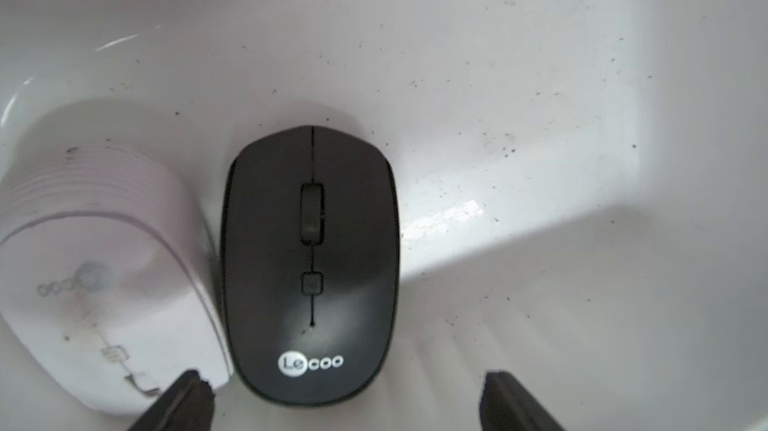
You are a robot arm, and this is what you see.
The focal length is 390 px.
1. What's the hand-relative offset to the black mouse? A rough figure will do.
Left 0.01 m / up 0.02 m / forward 0.03 m.
